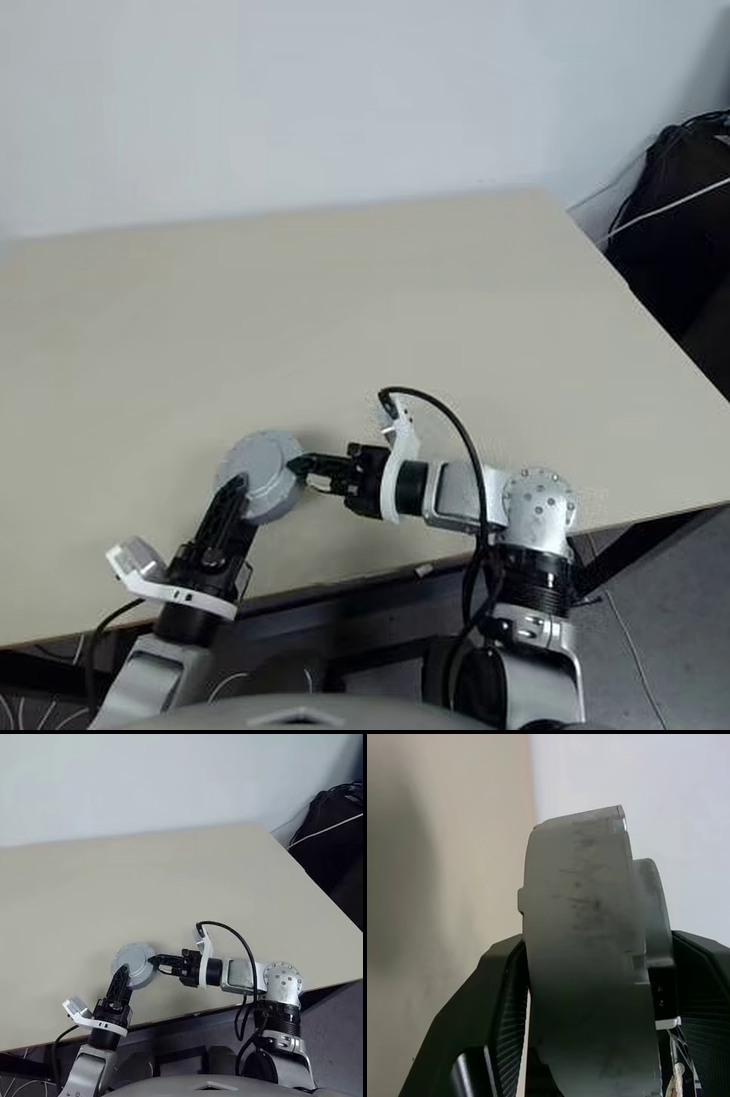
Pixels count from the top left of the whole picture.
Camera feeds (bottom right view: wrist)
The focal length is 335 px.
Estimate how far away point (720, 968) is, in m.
0.069
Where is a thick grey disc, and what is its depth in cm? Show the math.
Pixel: (589, 967)
Edges: (527, 962), (645, 952)
Size in pixels = sqrt((645 - 527)^2 + (962 - 952)^2) = 118 px
True size ≈ 2.8 cm
Distance = focal length * true size / size in pixels = 335 * 2.8 / 118 = 7.9 cm
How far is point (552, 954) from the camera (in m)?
0.080
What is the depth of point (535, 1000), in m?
0.081
